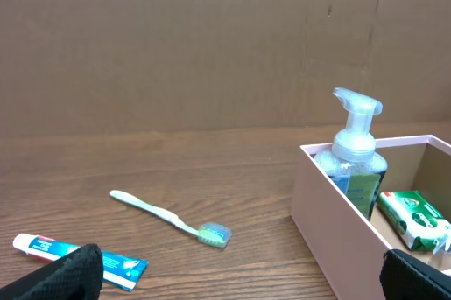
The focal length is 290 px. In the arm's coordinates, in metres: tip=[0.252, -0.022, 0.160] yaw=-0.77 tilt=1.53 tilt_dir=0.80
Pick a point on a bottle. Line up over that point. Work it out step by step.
Bottle: at (351, 163)
Where the gripper would land: below the image
Offset right in the image ≈ 0.114 m
Offset up in the image ≈ 0.190 m
Image right, in the arm's axes = (cos(yaw), sin(yaw)) = (cos(-0.77), sin(-0.77)) = (0.718, -0.696)
Image up, in the arm's axes = (-sin(yaw), cos(yaw)) = (0.696, 0.718)
Move = offset right * image right + offset up * image up = 0.114 * (0.718, -0.696) + 0.190 * (0.696, 0.718) = (0.214, 0.057) m
New position = tip + move = (0.252, -0.022) + (0.214, 0.057) = (0.466, 0.035) m
Length of the move = sqrt(0.214^2 + 0.057^2) = 0.221 m
Lined up before moving (within 0.02 m)? 0.221 >= 0.02, so no
